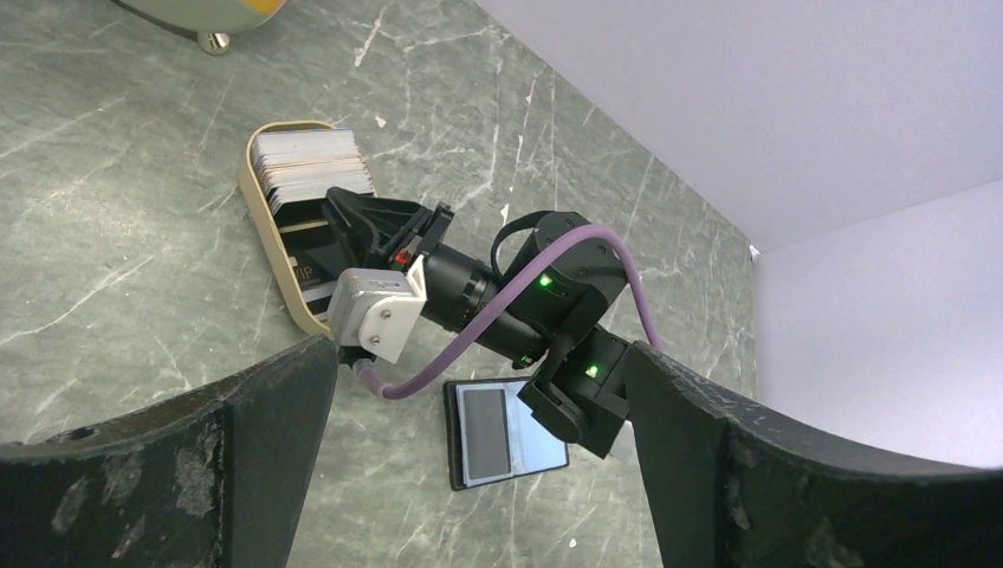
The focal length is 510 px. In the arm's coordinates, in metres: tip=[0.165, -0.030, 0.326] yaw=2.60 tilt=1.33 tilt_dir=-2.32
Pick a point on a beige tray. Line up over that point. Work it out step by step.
Beige tray: pixel (270, 241)
Going straight down, the gripper lands at: (223, 426)
Error right in the image ≈ 0.003 m
Error up in the image ≈ 0.144 m
Image right, in the arm's axes = (cos(yaw), sin(yaw)) = (cos(2.60), sin(2.60)) = (-0.857, 0.516)
Image up, in the arm's axes = (-sin(yaw), cos(yaw)) = (-0.516, -0.857)
Move = error right * image right + error up * image up = 0.003 * (-0.857, 0.516) + 0.144 * (-0.516, -0.857) = (-0.077, -0.122) m
Target = tip + move = (0.165, -0.030) + (-0.077, -0.122) = (0.088, -0.152) m
Length of the move = sqrt((-0.077)^2 + (-0.122)^2) = 0.144 m
Lined up to begin with (within 0.02 m)? 0.144 >= 0.02, so no
